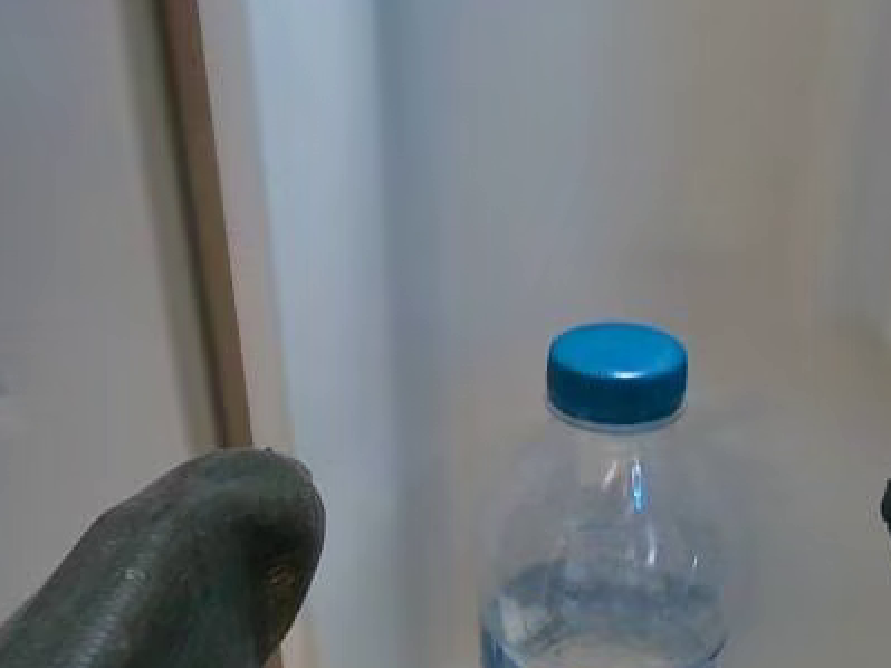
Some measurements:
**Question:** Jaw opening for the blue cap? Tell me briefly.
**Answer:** Around 28 millimetres, I'd say.

